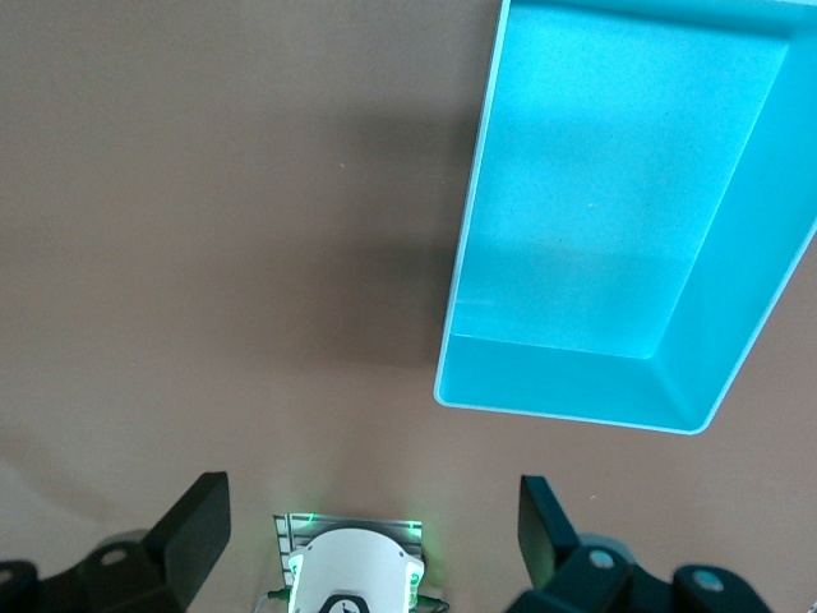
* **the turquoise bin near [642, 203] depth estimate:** 43 cm
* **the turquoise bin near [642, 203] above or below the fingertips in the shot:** above
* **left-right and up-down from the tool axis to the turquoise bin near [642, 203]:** right: 22 cm, then up: 12 cm
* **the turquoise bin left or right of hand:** right
